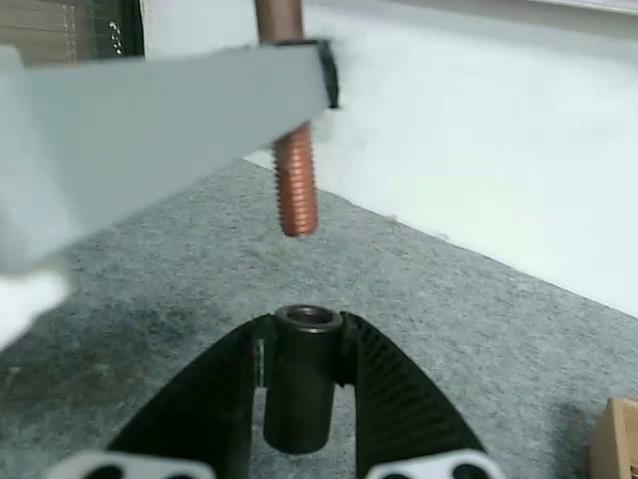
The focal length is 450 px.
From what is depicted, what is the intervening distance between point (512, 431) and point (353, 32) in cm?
40.9

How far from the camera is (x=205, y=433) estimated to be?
7.9cm

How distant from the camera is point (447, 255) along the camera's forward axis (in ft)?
1.53

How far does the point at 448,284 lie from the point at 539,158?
0.14 m

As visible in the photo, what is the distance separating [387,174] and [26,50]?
0.48 meters

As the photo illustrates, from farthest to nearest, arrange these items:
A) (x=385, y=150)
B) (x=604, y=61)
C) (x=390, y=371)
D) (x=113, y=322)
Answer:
(x=385, y=150)
(x=604, y=61)
(x=113, y=322)
(x=390, y=371)

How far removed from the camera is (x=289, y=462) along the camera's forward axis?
0.780 ft

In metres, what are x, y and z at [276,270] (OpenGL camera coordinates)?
(-0.048, -0.027, -0.397)

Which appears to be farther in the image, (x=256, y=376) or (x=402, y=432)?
(x=256, y=376)

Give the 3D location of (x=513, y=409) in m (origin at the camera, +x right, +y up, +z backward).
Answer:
(0.118, -0.110, -0.292)

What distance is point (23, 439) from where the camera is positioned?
0.746 ft

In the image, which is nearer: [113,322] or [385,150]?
[113,322]

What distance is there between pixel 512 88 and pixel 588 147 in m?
0.08

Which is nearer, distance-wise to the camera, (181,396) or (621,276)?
(181,396)

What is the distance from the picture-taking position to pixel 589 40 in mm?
367

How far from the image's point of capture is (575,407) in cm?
30.2

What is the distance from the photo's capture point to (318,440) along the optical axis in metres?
0.12

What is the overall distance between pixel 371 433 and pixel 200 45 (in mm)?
642

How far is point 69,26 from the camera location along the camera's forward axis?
58.6 cm

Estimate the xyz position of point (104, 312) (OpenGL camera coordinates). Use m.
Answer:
(-0.160, -0.051, -0.319)

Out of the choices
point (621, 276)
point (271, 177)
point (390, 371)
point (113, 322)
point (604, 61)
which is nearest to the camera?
point (390, 371)

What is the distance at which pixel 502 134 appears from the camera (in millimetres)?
431

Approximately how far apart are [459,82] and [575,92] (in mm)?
103
